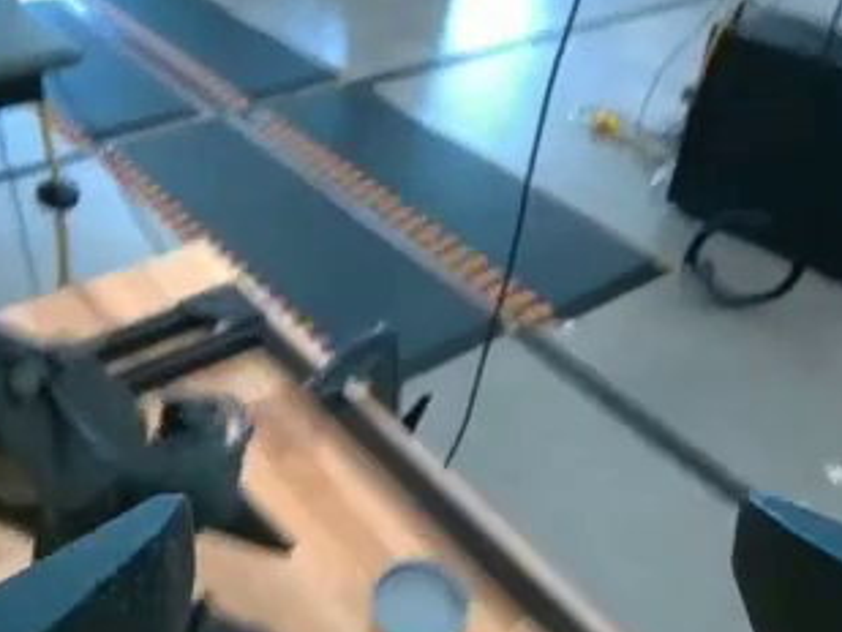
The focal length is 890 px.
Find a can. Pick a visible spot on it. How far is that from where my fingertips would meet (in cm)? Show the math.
Where the fingertips would meet: pixel (479, 528), depth ≈ 10.9 cm
Can: pixel (421, 622), depth ≈ 54.3 cm
Forward = object depth - fingertip depth = 54.3 - 10.9 = 43.4 cm
Right of the fingertips ≈ 0.6 cm
Down from the fingertips ≈ 13.2 cm
Distance = √(forward² + right² + down²) = √(43.4² + 0.6² + 13.2²) = 45.4 cm
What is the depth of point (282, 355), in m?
0.800
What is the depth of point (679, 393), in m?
2.095
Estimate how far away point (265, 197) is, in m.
2.680
